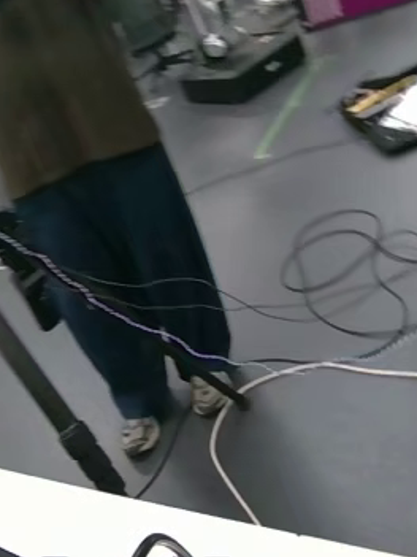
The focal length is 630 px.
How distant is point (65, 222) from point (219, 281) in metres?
1.00

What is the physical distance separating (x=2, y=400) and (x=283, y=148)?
1.77 metres

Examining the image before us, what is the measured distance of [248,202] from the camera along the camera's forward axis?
278.6 cm

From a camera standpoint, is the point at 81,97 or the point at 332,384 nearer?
the point at 81,97

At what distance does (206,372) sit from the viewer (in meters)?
1.66

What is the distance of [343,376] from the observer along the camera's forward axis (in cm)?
172.0

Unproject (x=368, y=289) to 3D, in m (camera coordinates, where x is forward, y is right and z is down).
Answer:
(1.975, 0.487, 0.034)

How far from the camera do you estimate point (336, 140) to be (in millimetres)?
2918

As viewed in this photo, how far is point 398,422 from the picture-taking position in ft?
5.03

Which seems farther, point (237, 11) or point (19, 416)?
point (237, 11)

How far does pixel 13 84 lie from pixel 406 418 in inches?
46.11

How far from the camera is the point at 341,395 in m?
1.67

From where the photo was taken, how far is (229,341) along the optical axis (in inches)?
73.05

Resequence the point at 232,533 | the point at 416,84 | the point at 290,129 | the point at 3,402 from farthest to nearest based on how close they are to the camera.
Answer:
the point at 290,129 > the point at 416,84 > the point at 3,402 > the point at 232,533

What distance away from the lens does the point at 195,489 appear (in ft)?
5.21

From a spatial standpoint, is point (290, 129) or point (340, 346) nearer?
point (340, 346)

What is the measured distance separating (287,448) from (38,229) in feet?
2.69

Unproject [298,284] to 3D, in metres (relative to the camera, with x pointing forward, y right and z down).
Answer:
(2.136, 0.298, 0.021)

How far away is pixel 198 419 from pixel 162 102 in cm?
331.3

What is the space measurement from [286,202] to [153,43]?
2220 mm

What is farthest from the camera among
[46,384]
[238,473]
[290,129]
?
[290,129]

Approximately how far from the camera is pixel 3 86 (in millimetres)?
1254

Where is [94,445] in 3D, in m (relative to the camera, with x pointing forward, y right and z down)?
(0.995, -0.185, 0.269)
